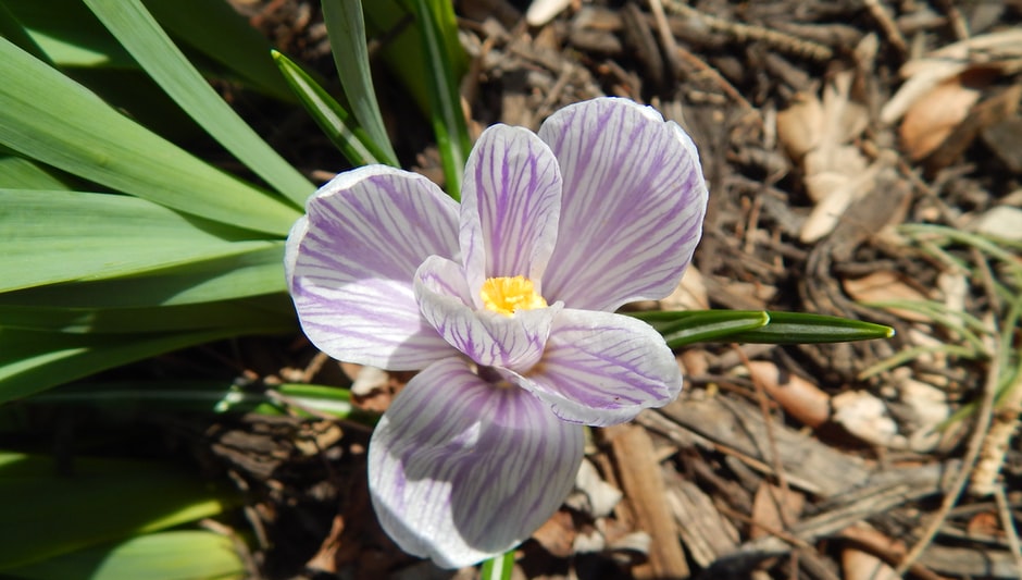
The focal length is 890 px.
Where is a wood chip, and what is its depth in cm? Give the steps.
Pixel: (647, 501)
Edge pixels: (624, 424), (671, 577)
Size in the image = √((671 − 624)² + (577 − 424)²) = 160 px
Actual size ≈ 3.3 cm
Depth = focal length × actual size / size in the image = 890 × 3.3 / 160 = 18.4 cm
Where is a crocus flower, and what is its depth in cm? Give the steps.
Pixel: (501, 313)
Edge pixels: (384, 529), (622, 101)
Size in the image = √((622 − 384)² + (529 − 101)²) = 490 px
Actual size ≈ 7.1 cm
Depth = focal length × actual size / size in the image = 890 × 7.1 / 490 = 12.9 cm
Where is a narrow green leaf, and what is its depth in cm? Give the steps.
Pixel: (206, 397)
Edge pixels: (26, 400), (378, 417)
Size in the image = √((378 − 26)² + (417 − 400)²) = 352 px
Actual size ≈ 6.8 cm
Depth = focal length × actual size / size in the image = 890 × 6.8 / 352 = 17.2 cm
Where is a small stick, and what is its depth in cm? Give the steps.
Pixel: (962, 470)
Edge pixels: (904, 575), (999, 366)
Size in the image = √((999 − 904)² + (575 − 366)²) = 230 px
Actual size ≈ 5.0 cm
Depth = focal length × actual size / size in the image = 890 × 5.0 / 230 = 19.3 cm
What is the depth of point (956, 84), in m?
0.23
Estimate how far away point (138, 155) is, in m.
0.14
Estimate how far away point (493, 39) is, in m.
0.21
